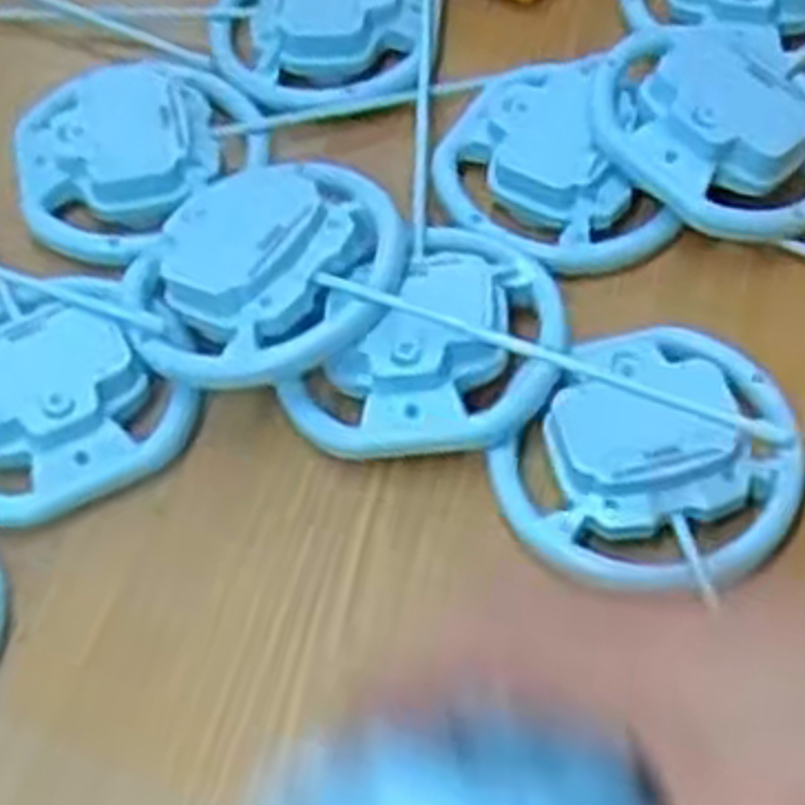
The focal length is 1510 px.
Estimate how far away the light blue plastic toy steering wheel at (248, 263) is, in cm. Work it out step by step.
Edge pixels: (123, 278), (400, 276)
Actual size ≈ 10.0 cm
Size in the image = √((400 - 123)² + (278 - 276)²) = 277 px
Depth = focal length × actual size / size in the image = 1510 × 10.0 / 277 = 54.5 cm
